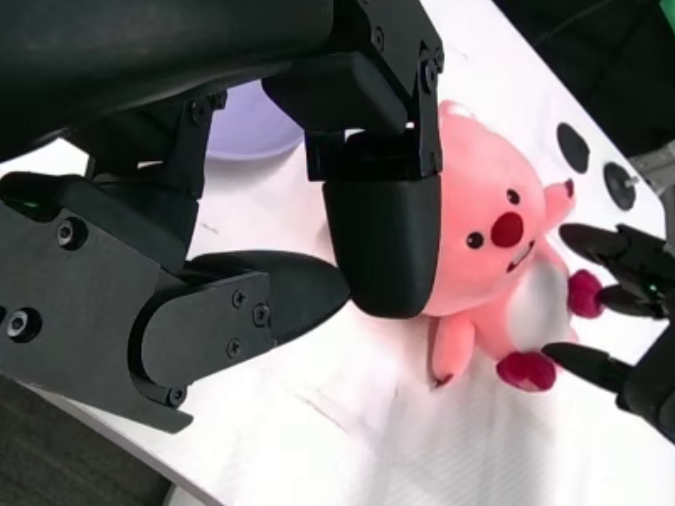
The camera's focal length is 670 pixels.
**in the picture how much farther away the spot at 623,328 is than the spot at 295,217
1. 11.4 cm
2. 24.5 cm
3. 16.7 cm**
2.

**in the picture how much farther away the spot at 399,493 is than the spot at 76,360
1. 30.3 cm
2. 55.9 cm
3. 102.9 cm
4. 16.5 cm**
1.

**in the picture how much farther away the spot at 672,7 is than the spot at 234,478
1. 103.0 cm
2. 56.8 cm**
2.

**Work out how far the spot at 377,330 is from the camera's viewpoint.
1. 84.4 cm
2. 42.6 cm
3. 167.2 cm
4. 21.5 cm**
2.

